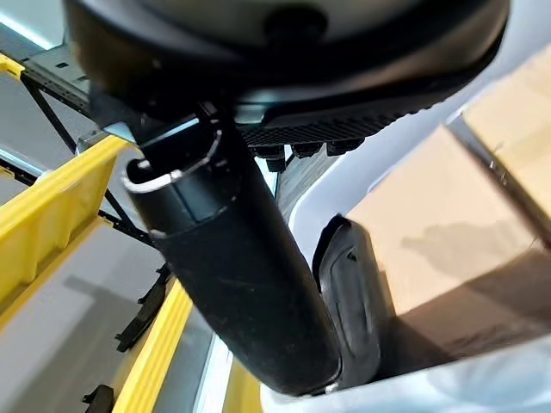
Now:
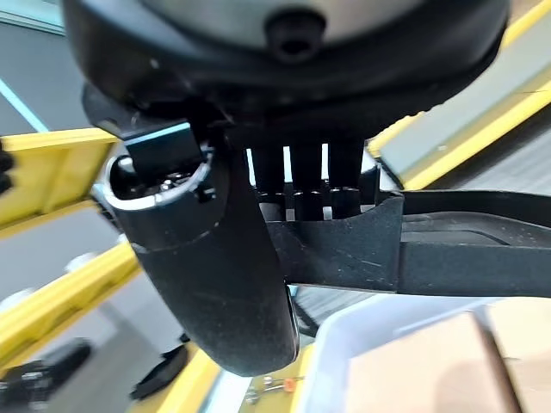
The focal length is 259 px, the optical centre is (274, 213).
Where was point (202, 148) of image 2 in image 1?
moved
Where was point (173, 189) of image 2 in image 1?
moved
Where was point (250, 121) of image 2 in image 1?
moved
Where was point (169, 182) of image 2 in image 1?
moved
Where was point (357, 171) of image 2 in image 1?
moved
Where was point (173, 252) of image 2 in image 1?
on the gripper
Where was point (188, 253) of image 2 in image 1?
on the gripper
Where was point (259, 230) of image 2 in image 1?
moved
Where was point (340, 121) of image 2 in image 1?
on the gripper
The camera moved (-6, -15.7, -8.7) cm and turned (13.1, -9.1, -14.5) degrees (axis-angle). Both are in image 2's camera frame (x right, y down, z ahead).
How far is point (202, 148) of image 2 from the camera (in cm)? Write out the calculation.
Match in image 1: it moved, so can't triangulate
Depth by eye ≈ 6.0 cm
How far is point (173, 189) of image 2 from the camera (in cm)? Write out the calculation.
Match in image 1: it moved, so can't triangulate
Depth by eye ≈ 5.8 cm
